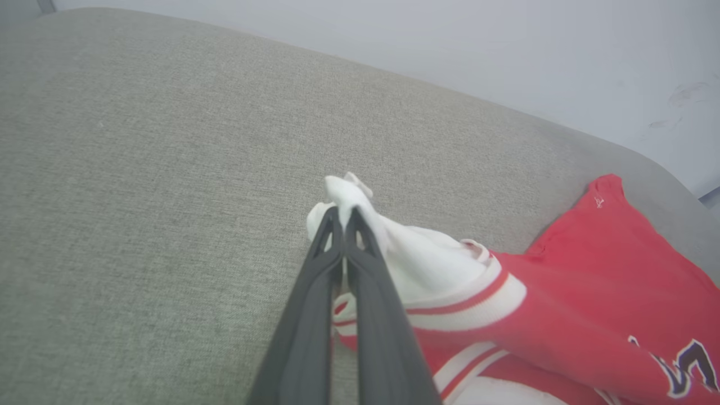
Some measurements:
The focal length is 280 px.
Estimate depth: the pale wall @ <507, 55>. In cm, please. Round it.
The pale wall @ <507, 55> sits about 56 cm away.

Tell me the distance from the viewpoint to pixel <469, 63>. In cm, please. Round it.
Roughly 58 cm from the viewpoint.

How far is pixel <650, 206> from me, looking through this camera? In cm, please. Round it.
It's about 35 cm away.

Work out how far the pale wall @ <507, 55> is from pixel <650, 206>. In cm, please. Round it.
They're about 38 cm apart.

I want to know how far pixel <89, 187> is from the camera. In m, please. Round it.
The depth is 0.17 m.

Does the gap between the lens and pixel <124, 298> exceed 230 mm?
no

